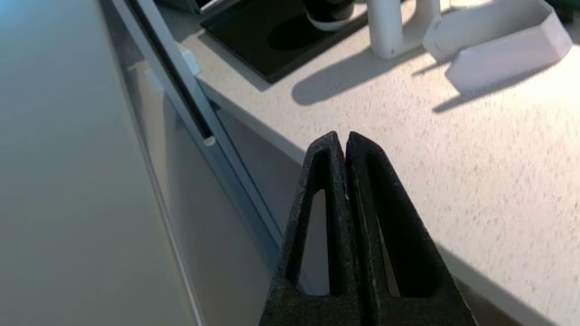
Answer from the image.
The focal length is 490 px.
| depth to the point at <391, 35> | 66 cm |
| distance between the point at <554, 44> and the point at <488, 9> | 9 cm |
| estimated depth of the point at <502, 294> | 43 cm |
